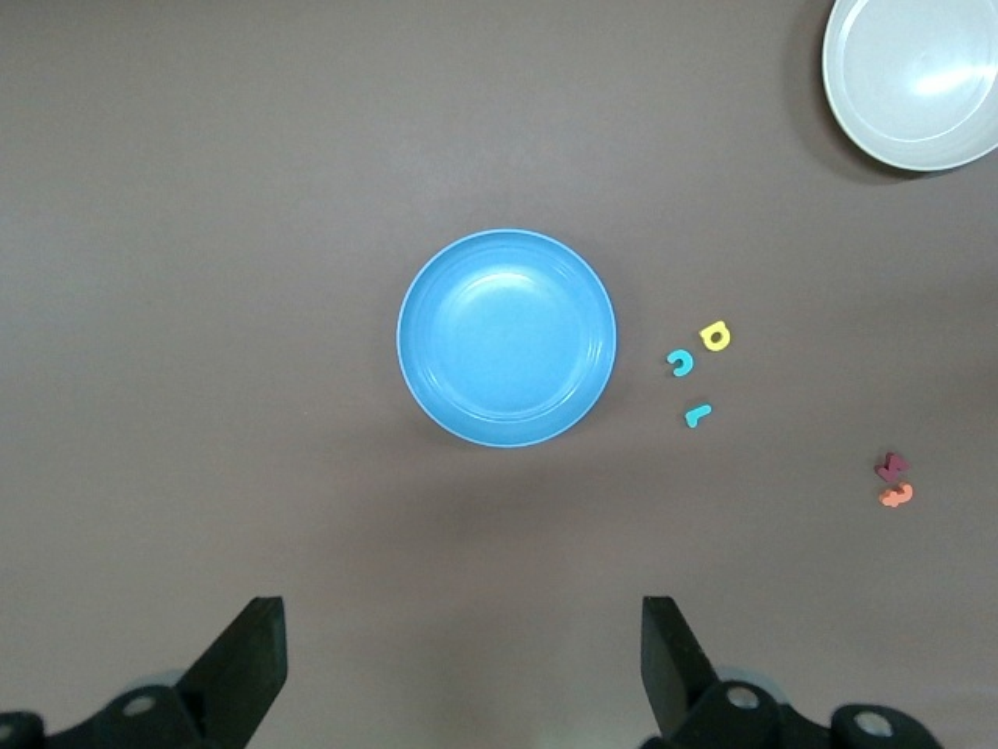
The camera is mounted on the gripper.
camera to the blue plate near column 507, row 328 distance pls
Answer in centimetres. about 56.3 cm
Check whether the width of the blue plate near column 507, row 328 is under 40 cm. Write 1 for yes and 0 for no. 1
